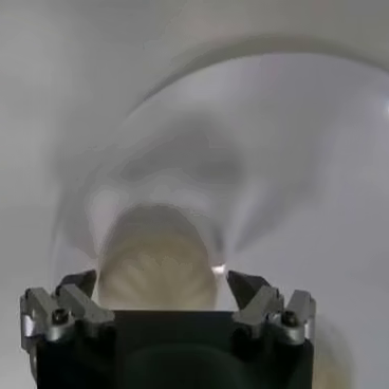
### If you measured straight from the point at (90, 86) to the point at (306, 101) with a ruler, what would you get? Answer in centimetres. Return JSON.
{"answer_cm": 14.9}

### At what distance from the camera does the point at (100, 266) appear? Answer in centimetres. Return JSON.
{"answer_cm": 23.2}

### How far apart, point to point, are the point at (100, 266) and the point at (50, 150)? Answer in centimetres. Return JSON.
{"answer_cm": 9.1}

### Tell me the distance between the camera and the point at (106, 73). Answer in centimetres. Return JSON.
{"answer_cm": 24.8}

